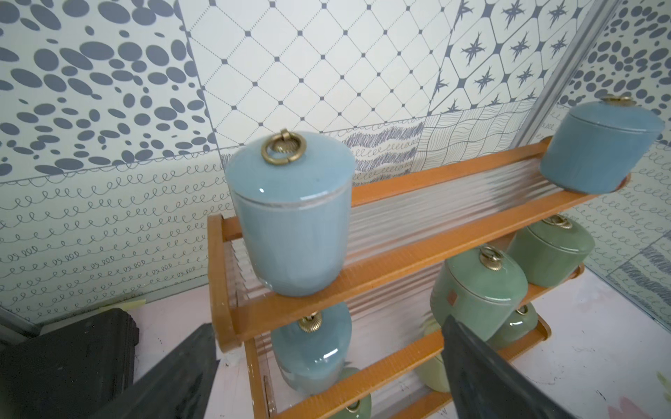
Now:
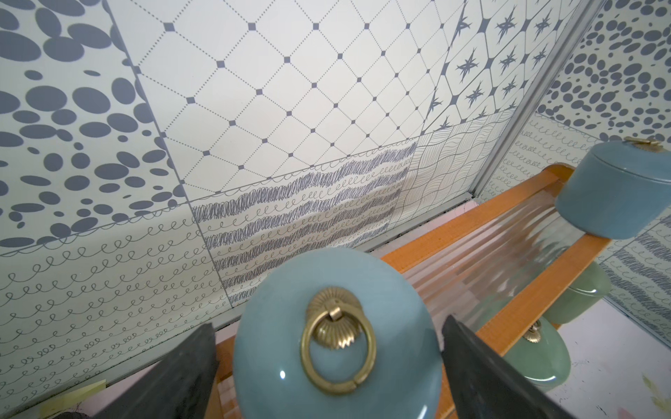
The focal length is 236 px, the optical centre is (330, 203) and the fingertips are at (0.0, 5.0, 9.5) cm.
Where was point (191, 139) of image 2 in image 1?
[223, 94]
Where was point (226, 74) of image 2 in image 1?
[252, 42]
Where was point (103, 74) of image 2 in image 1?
[166, 36]
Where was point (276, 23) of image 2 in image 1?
[292, 3]
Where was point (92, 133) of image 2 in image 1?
[155, 81]
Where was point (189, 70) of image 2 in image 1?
[224, 37]
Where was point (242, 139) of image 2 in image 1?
[262, 99]
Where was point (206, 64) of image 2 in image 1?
[237, 33]
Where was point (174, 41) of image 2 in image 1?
[215, 13]
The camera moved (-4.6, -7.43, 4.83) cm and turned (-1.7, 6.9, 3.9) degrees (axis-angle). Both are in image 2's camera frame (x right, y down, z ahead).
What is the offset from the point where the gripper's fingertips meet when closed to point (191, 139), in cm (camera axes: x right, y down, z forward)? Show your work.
Match in image 1: (223, 94)
Lens distortion: small, but non-square pixels can throw off triangulation
Depth by eye: about 24.9 cm
Right of the camera: about -14.7 cm
Down from the camera: about -6.4 cm
From the fingertips = (right, down, depth) - fingertips = (-14.7, -6.4, 24.9) - (0.0, 5.0, 9.5) = (-14.7, -11.4, 15.4) cm
Between the fingers? no
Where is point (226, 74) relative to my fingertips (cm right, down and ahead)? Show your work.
Match in image 1: (252, 42)
Lens distortion: small, but non-square pixels can throw off triangulation
Depth by eye: about 23.2 cm
Right of the camera: about -10.2 cm
Down from the camera: about -11.9 cm
From the fingertips = (right, down, depth) - fingertips = (-10.2, -11.9, 23.2) - (0.0, 5.0, 9.5) = (-10.2, -16.9, 13.7) cm
Between the fingers? no
